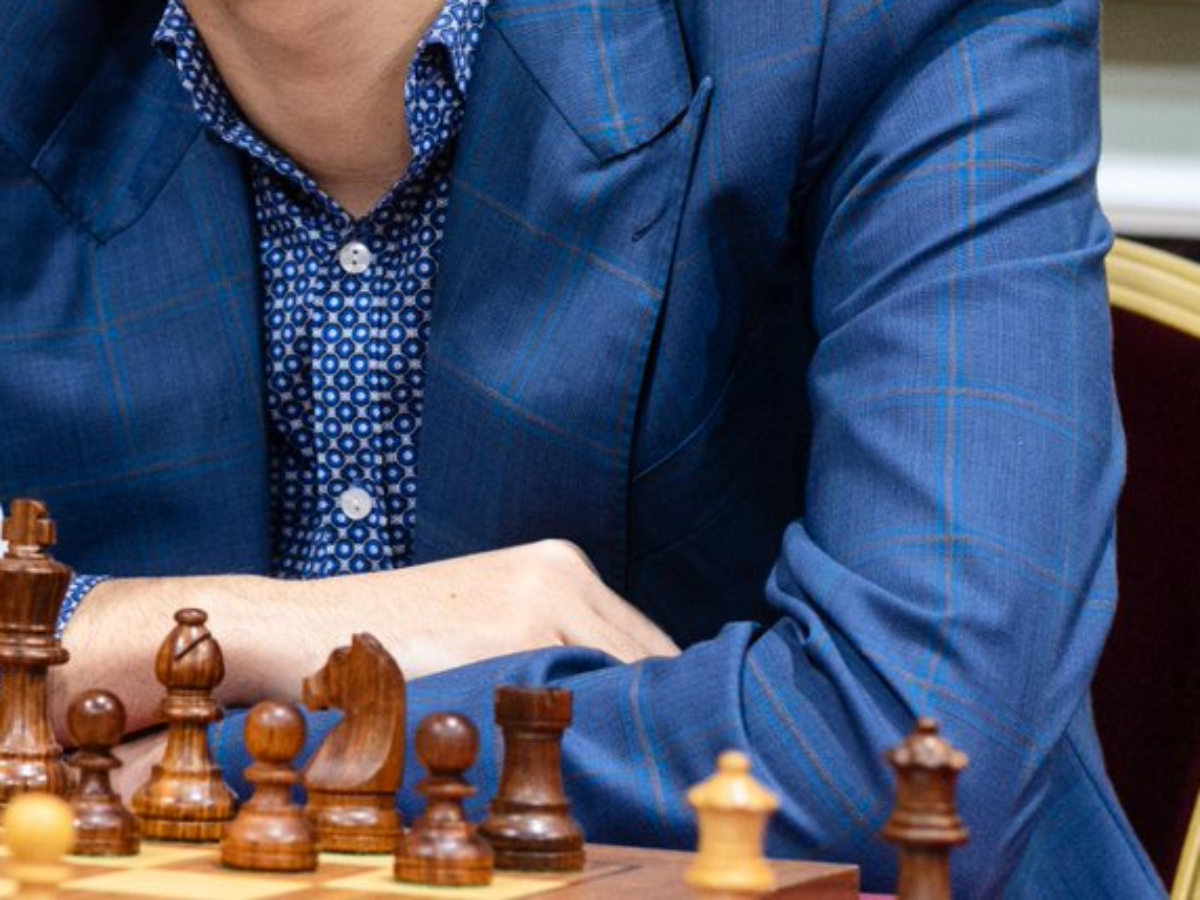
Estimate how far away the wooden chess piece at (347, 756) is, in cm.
198.8
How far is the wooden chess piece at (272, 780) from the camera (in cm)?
195.7
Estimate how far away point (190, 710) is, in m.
2.02
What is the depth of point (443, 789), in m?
1.93
